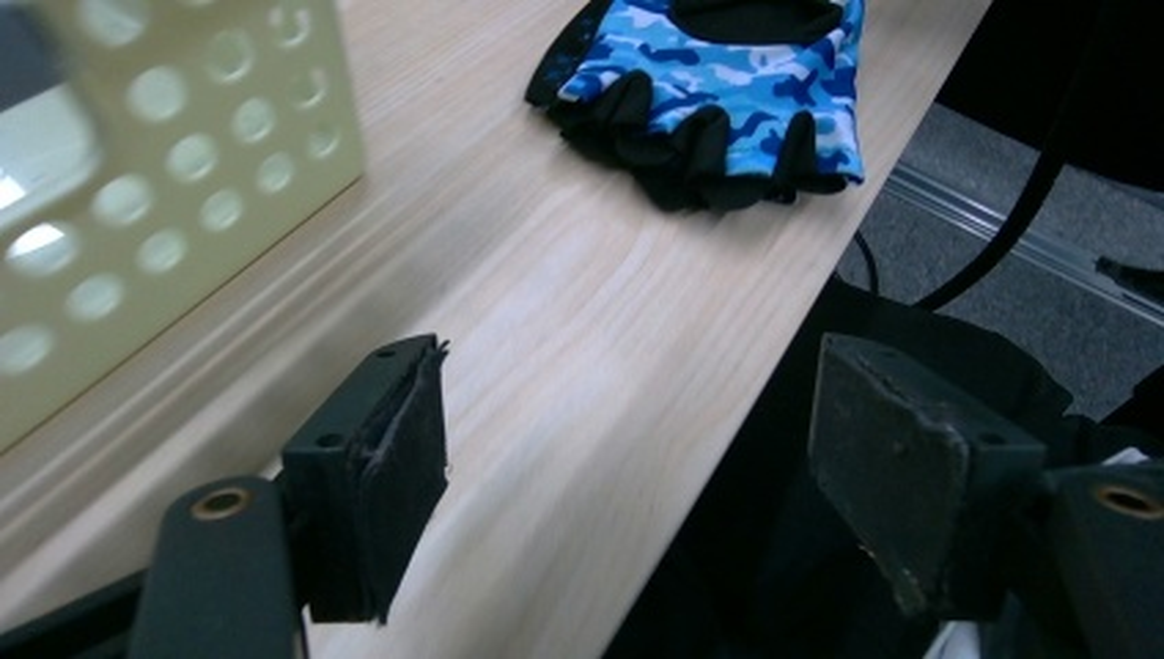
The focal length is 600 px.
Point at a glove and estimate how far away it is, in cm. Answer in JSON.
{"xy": [695, 89], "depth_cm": 18.5}
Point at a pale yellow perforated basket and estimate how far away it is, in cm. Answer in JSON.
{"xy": [207, 86], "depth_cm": 11.0}
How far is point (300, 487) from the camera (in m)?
0.067
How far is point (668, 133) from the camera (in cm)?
18.2
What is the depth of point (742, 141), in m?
0.176
